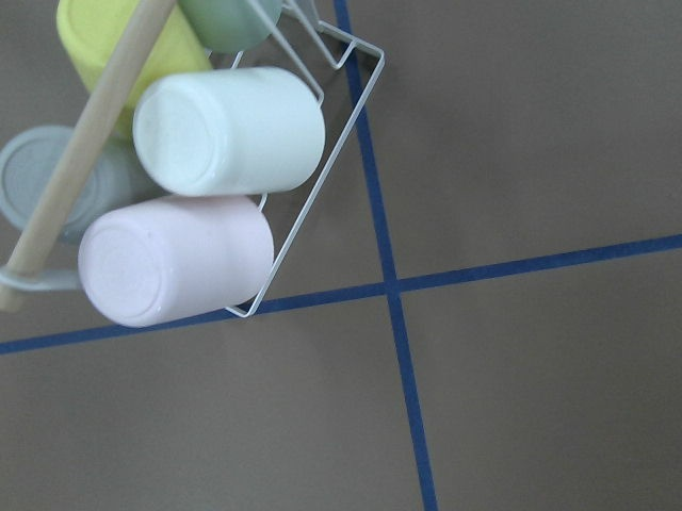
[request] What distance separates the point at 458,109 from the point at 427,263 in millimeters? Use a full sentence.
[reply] The Euclidean distance from the point at 458,109 to the point at 427,263 measures 118 mm.
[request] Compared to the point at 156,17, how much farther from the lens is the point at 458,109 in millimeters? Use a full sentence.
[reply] With the point at 156,17 set to zero depth, the point at 458,109 sits at 145 mm.
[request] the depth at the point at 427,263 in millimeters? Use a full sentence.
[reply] From the viewpoint of this photo, the point at 427,263 is 370 mm away.
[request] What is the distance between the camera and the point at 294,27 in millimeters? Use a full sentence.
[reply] From the viewpoint of this photo, the point at 294,27 is 385 mm away.
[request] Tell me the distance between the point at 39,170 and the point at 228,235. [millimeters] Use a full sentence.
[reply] Taking depth into account, the point at 39,170 and the point at 228,235 are 95 mm apart.
